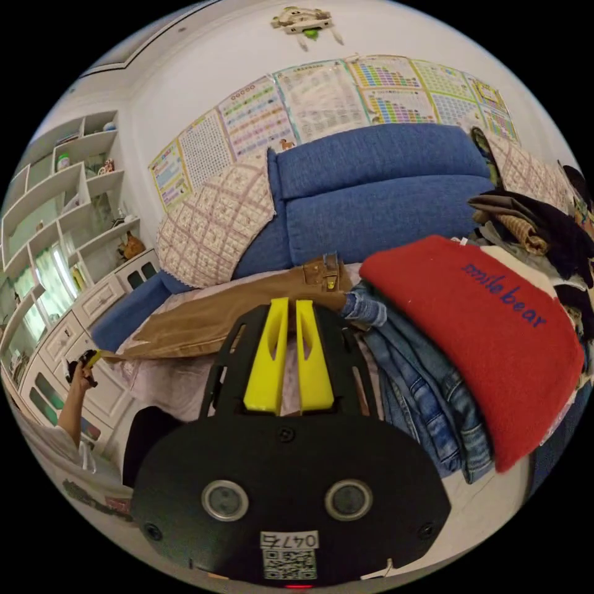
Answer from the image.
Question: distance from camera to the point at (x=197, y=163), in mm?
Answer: 1583

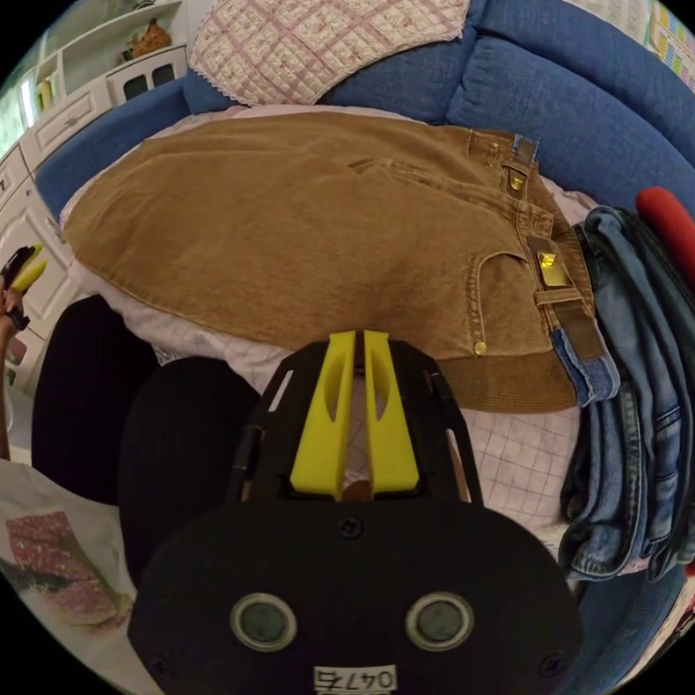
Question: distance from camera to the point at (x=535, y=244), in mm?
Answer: 468

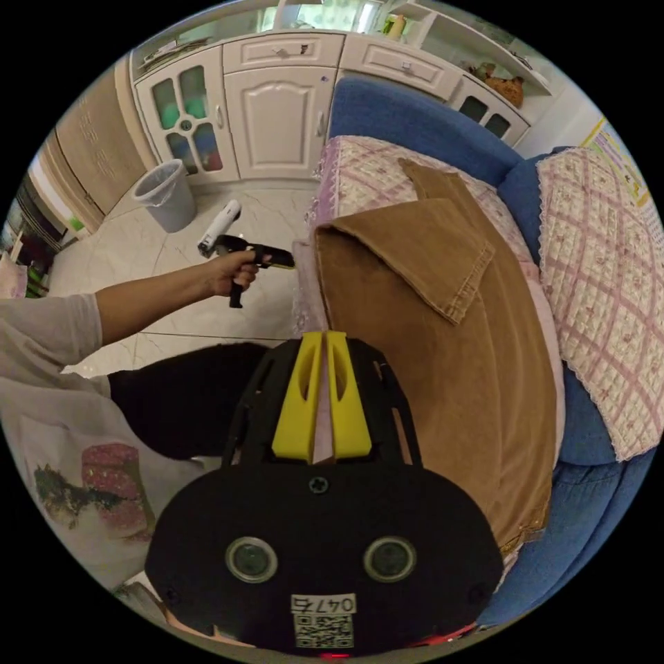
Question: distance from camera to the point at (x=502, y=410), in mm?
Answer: 535

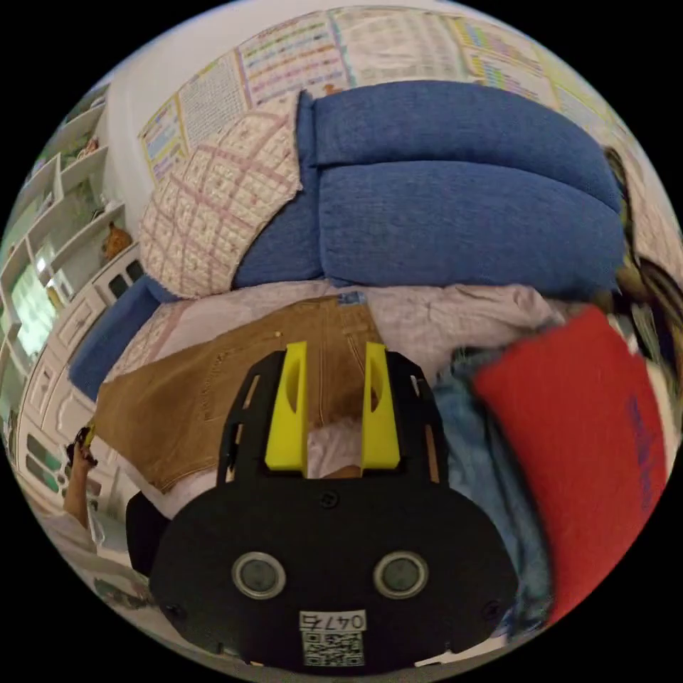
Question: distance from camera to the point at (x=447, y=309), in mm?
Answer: 763

